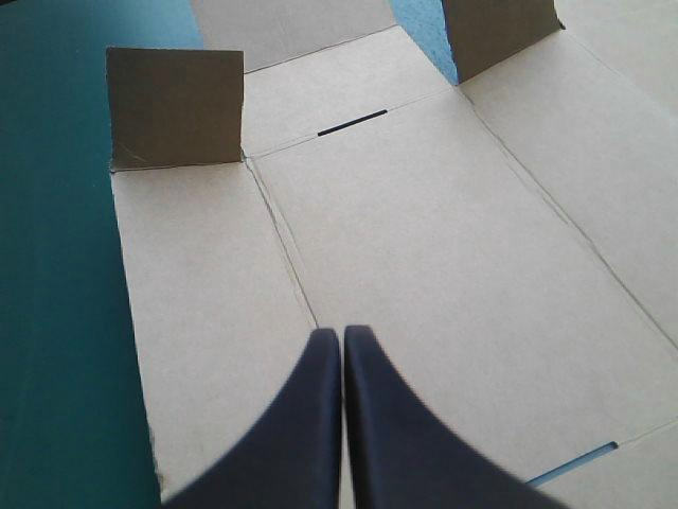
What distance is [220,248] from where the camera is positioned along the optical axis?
355mm

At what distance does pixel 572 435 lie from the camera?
0.27 meters

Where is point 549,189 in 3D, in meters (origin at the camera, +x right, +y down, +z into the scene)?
(0.145, -0.027, 0.358)

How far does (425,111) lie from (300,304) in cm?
19.0

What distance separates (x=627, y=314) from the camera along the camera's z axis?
29.9cm

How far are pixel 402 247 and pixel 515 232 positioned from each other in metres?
0.07

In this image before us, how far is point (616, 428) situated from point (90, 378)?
29.1cm

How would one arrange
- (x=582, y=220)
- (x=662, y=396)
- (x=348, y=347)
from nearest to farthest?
(x=348, y=347) → (x=662, y=396) → (x=582, y=220)

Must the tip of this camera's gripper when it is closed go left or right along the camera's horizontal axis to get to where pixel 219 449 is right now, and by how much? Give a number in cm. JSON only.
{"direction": "left", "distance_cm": 6.0}

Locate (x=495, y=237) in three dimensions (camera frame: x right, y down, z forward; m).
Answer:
(0.103, 0.006, 0.339)

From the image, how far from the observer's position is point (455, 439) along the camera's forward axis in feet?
0.24

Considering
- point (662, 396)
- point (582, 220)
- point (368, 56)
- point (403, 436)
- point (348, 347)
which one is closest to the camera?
point (403, 436)

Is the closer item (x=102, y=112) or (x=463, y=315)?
(x=463, y=315)

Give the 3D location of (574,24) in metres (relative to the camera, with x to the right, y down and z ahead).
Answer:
(0.207, -0.176, 0.458)

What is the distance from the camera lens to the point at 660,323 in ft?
0.96

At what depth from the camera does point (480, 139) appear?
1.284 ft

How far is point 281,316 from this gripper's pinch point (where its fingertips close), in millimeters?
203

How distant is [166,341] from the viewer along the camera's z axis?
30.7cm

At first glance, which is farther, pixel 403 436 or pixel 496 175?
pixel 496 175

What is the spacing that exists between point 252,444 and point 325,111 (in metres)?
0.38

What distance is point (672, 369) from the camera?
279mm

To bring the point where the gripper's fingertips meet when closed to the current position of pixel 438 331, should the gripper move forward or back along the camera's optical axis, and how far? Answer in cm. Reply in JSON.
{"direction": "forward", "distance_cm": 18.6}

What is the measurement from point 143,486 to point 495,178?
0.29 m

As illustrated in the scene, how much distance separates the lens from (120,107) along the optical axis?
0.35 metres

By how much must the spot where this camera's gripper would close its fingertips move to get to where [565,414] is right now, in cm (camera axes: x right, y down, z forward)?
(11.6, 6.4, 15.2)

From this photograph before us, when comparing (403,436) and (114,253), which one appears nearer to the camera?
(403,436)

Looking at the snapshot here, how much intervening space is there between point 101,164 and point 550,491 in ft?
1.26
